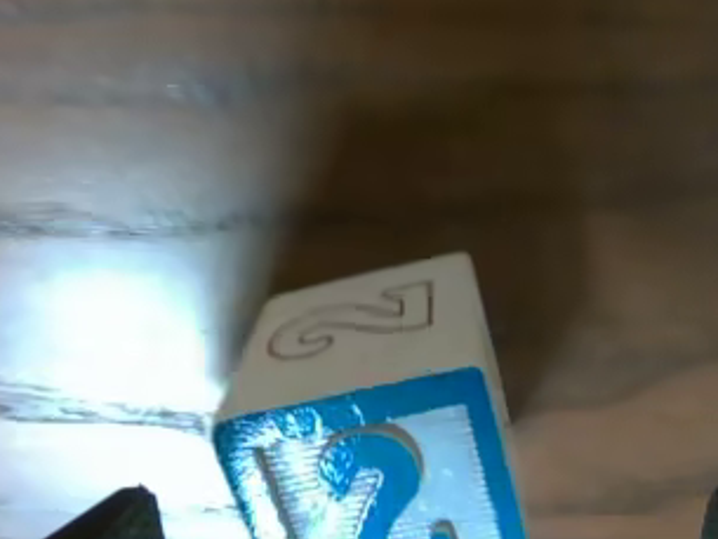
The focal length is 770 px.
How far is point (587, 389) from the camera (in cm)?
11.2
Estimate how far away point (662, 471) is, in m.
0.118
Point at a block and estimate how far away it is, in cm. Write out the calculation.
Position in the image: (361, 420)
Edge pixels: (227, 475), (505, 416)
Size in the image = √((505 - 227)² + (475 - 416)²) = 284 px
Actual size ≈ 3.0 cm
Distance = focal length · actual size / size in the image = 770 · 3.0 / 284 = 8.1 cm
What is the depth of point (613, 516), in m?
0.121
